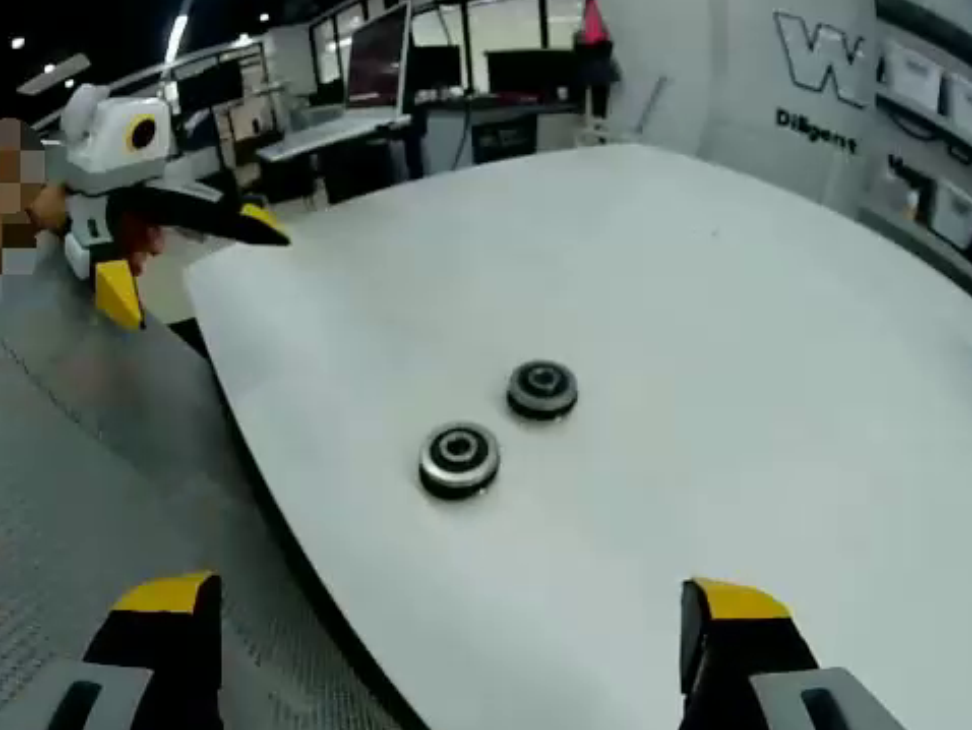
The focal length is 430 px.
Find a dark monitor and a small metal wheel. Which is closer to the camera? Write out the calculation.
Dark monitor: at (377, 51), depth ≈ 68.6 cm
Small metal wheel: at (458, 454), depth ≈ 22.0 cm
Compare the depths: 22.0 < 68.6
Closer to the camera: small metal wheel
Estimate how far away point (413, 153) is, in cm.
83.1
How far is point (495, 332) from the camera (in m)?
0.32
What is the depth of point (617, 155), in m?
0.83
